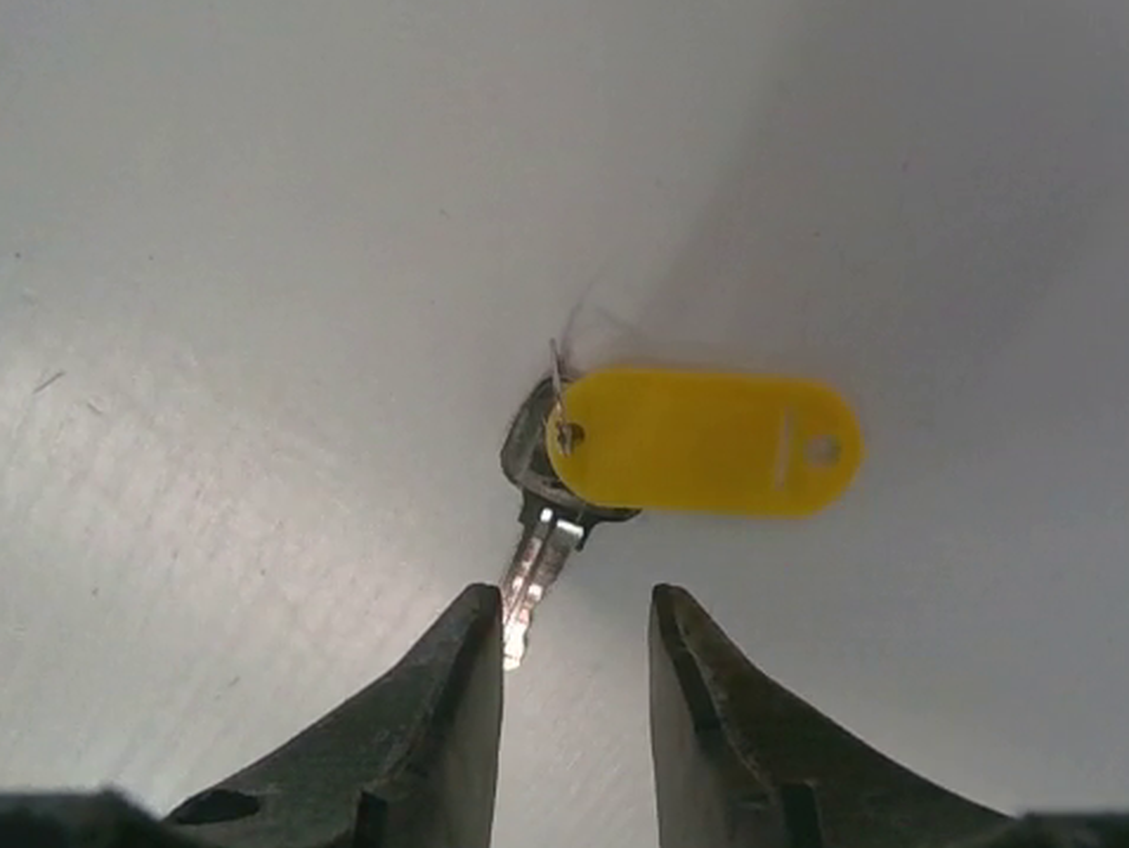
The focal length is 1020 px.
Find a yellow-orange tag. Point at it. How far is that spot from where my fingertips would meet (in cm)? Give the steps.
Where the fingertips would meet: pixel (572, 604), depth ≈ 14.9 cm
Yellow-orange tag: pixel (683, 440), depth ≈ 15.5 cm
Forward = object depth − fingertip depth = 15.5 − 14.9 = 0.6 cm
Right of the fingertips ≈ 1.7 cm
Down from the fingertips ≈ -2.4 cm
Distance = √(forward² + right² + down²) = √(0.6² + 1.7² + (-2.4)²) = 3.0 cm
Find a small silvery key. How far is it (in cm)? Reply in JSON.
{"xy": [558, 520], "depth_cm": 16.5}
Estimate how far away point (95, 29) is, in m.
0.147
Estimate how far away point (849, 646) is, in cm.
17.0
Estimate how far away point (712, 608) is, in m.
0.169
